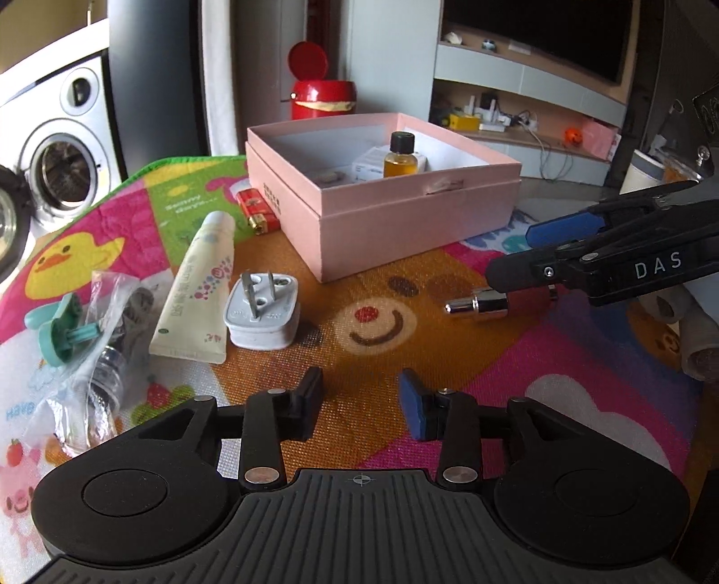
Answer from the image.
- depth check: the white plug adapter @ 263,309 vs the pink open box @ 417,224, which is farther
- the pink open box
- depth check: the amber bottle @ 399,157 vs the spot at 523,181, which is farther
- the spot at 523,181
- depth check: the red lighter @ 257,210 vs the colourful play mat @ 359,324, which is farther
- the red lighter
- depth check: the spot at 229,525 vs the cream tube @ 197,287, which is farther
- the cream tube @ 197,287
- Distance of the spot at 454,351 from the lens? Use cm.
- 19.3 cm
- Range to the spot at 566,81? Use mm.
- 1554 mm
